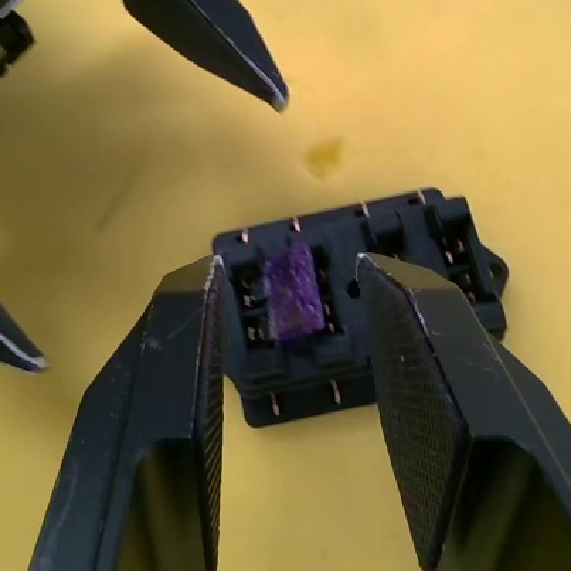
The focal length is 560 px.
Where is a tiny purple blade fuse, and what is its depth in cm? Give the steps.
Position in the image: (291, 284)
Edge pixels: (284, 254), (299, 337)
Size in pixels = sqrt((299 - 284)^2 + (337 - 254)^2) = 84 px
Actual size: about 2.1 cm
Distance = focal length * actual size / size in pixels = 560 * 2.1 / 84 = 14.0 cm
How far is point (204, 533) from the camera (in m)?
0.067
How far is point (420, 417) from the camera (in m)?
0.071
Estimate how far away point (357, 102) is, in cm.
17.2
